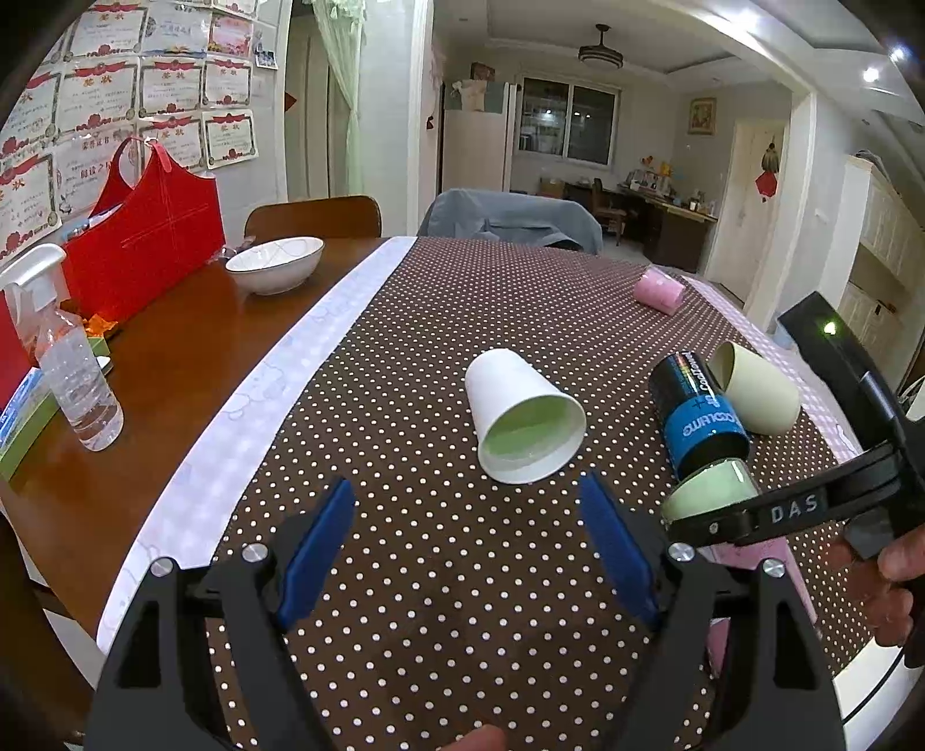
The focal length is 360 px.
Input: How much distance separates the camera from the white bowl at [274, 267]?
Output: 43.2cm
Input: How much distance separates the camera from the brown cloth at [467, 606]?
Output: 16.5cm
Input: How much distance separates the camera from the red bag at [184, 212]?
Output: 51.8cm
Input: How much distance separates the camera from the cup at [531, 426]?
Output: 24.0cm
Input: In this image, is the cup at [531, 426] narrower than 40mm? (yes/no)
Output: No
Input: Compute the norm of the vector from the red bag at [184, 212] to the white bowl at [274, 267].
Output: 40.5cm
